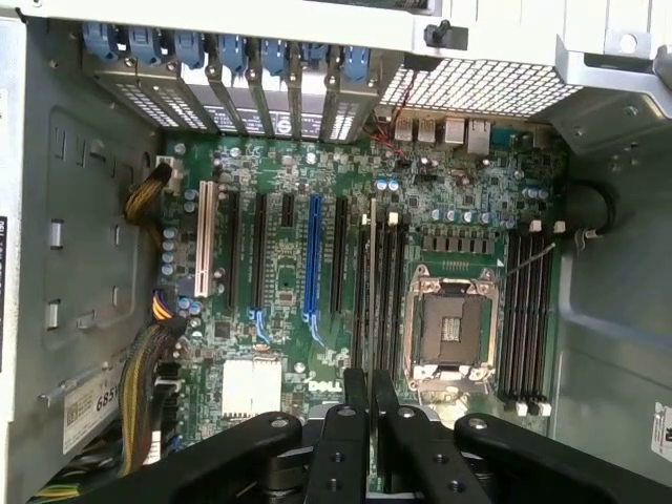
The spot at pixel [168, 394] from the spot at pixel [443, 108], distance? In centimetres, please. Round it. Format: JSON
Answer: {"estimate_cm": 29}
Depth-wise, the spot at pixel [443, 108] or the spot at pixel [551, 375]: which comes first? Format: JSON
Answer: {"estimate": "spot at pixel [443, 108]"}
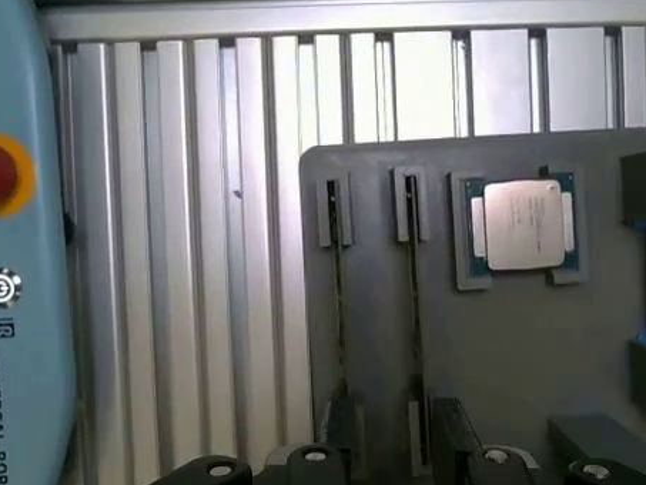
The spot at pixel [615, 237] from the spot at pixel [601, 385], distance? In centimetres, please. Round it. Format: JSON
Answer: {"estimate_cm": 8}
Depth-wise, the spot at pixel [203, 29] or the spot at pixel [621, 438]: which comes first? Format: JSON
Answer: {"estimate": "spot at pixel [621, 438]"}
